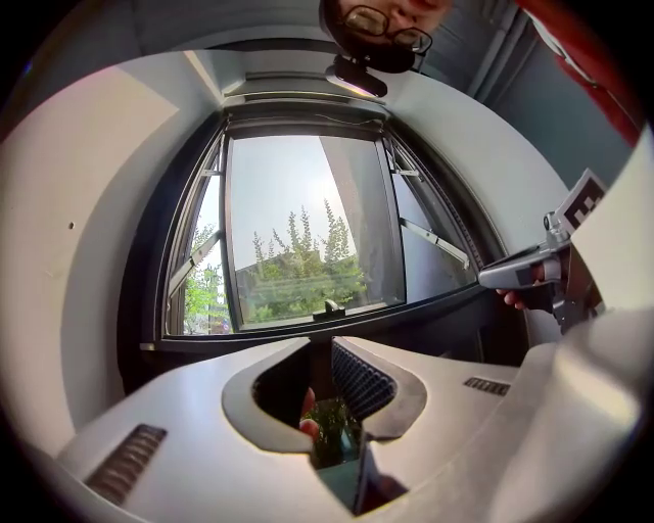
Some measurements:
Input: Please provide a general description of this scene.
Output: A wide-angle view shows a dark-framed window standing open, with leafy greenery and a bright sky outside. A person wearing glasses is partly visible at the top, and a hand holds a grey device at the right. The pale body of a gripper occupies the lower part of the photo.
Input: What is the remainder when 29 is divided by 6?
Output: The remainder when 29 is divided by 6 is 5.
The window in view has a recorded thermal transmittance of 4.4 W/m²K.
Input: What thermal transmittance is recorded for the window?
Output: The recorded thermal transmittance of the window is 4.4 W/m²K.
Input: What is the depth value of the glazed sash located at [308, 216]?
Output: 560 millimetres
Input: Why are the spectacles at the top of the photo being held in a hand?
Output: The spectacles are not held in a hand; they are being worn on a person's face.
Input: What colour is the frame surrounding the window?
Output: The frame surrounding the window is black.
